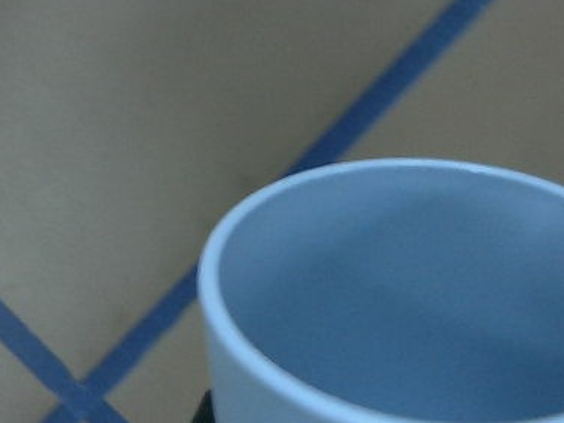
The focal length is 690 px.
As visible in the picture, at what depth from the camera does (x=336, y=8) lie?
0.730 ft

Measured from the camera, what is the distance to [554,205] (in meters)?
0.15

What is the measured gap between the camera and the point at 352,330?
0.496ft

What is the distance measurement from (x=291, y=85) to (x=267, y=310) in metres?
0.10

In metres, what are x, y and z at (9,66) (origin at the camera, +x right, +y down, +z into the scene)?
(-0.090, -0.049, 0.238)

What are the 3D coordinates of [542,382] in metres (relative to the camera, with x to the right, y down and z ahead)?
(0.056, 0.037, 0.146)

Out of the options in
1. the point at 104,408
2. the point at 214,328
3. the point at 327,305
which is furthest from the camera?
the point at 104,408

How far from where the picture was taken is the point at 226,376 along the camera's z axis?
12.0cm

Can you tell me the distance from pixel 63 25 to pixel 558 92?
6.51 inches

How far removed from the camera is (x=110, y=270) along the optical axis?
0.785 ft

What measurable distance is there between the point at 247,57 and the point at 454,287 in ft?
0.38

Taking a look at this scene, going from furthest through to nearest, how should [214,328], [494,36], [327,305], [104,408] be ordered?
[104,408] → [494,36] → [327,305] → [214,328]

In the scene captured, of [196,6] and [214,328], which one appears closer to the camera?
[214,328]

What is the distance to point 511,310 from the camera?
146 millimetres

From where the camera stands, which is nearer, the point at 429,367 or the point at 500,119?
the point at 429,367

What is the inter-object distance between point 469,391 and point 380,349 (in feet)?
0.07

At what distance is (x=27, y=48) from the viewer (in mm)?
236

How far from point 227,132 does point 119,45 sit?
4.6 centimetres

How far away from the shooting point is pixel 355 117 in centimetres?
22.5

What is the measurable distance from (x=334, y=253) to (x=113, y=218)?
0.363 ft

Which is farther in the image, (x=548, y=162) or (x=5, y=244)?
(x=5, y=244)

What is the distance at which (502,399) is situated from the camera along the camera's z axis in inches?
5.88

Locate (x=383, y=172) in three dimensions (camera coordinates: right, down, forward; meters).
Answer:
(0.024, -0.009, 0.159)
